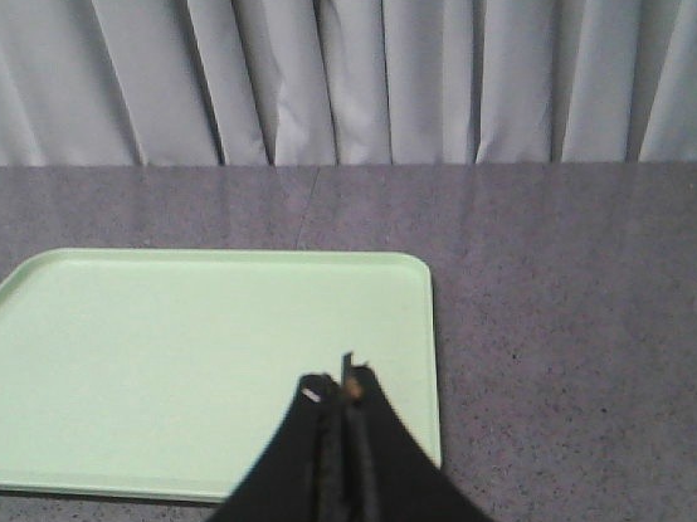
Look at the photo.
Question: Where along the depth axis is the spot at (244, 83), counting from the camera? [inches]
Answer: 29.9

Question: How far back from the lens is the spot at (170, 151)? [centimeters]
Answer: 80.4

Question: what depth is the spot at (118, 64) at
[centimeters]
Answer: 74.0

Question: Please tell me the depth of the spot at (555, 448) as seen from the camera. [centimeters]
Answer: 39.1

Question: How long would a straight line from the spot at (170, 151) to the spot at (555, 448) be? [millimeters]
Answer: 606

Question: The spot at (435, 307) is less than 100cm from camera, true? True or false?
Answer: True

